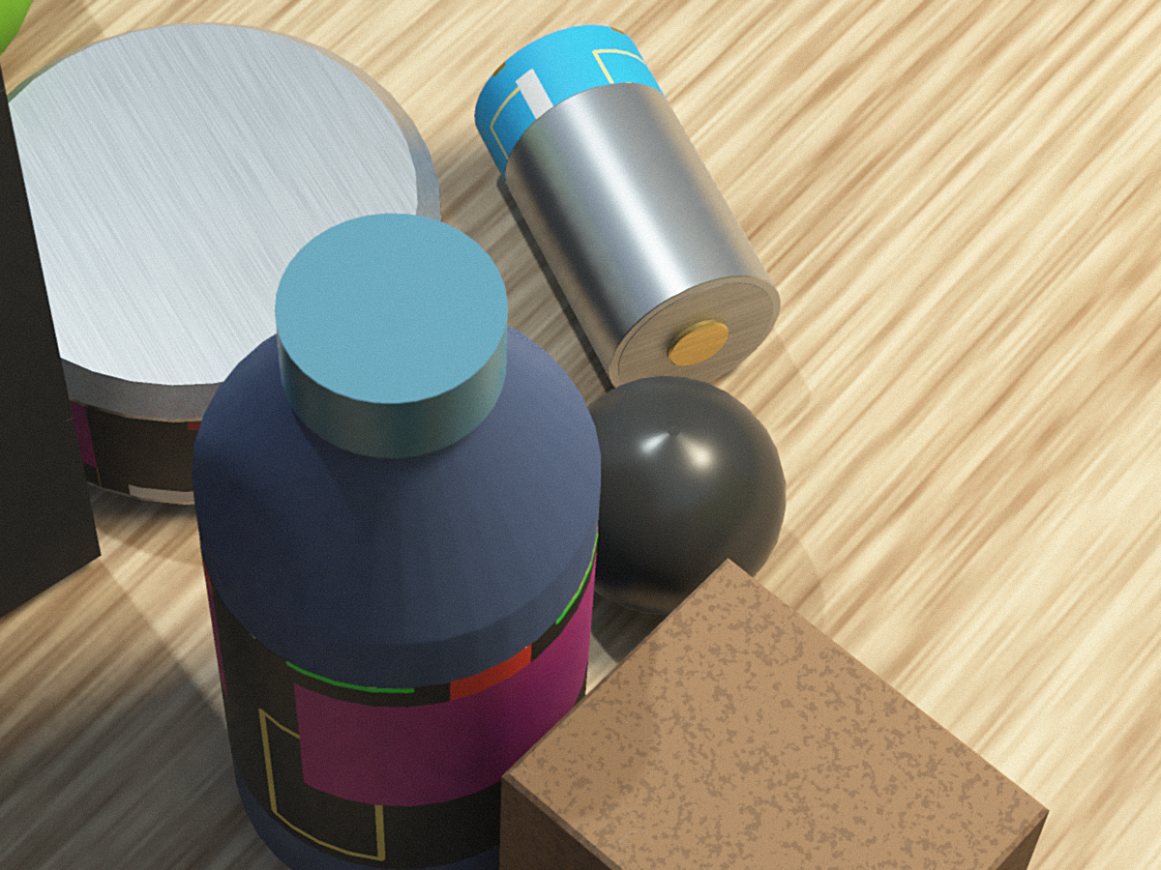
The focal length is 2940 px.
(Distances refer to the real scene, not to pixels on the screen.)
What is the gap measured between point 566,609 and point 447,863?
63mm

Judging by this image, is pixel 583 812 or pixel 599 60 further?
pixel 599 60

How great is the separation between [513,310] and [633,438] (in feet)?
0.222

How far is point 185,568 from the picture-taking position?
0.501 m

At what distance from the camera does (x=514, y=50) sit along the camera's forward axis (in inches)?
22.27

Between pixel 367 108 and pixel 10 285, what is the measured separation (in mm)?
103

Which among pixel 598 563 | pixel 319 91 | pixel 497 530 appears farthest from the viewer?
pixel 319 91

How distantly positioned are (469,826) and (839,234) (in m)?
0.151

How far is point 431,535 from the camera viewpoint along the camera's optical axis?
38.9cm

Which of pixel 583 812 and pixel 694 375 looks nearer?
pixel 583 812

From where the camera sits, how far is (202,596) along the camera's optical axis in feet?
1.635

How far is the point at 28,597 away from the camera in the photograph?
493 mm

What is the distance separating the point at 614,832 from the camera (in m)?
0.412

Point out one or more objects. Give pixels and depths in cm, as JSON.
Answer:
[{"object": "ball", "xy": [680, 490], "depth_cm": 46.9}, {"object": "battery", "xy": [625, 208], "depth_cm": 50.6}]

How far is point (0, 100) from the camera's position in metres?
0.395

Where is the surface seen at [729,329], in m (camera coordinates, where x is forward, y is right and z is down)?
(0.512, 0.026, -0.018)

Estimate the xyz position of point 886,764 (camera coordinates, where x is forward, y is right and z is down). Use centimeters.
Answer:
(41.9, 4.4, 4.7)

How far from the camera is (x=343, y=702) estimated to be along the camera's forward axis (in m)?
0.411
